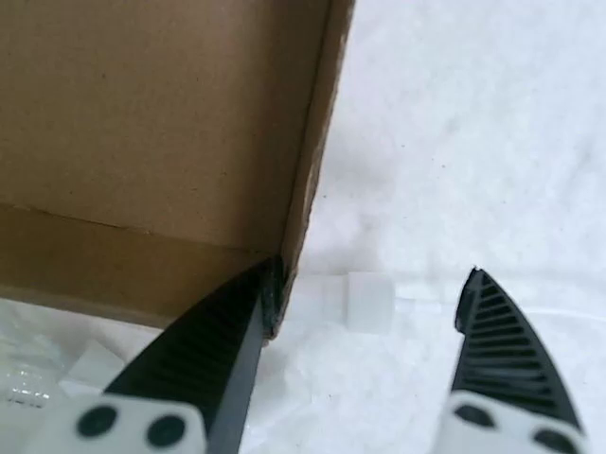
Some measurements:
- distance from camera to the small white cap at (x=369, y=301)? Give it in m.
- Depth: 0.171 metres.
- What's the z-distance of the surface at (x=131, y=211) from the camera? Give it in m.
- It's roughly 0.154 metres from the lens.
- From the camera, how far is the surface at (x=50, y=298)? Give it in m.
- Its depth is about 0.123 metres.
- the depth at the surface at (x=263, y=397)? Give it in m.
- The surface at (x=263, y=397) sits about 0.186 metres away.
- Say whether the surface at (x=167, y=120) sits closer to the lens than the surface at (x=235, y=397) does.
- No
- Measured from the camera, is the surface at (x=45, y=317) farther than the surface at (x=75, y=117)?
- Yes
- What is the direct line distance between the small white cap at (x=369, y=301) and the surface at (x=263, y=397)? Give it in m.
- ~0.065 metres
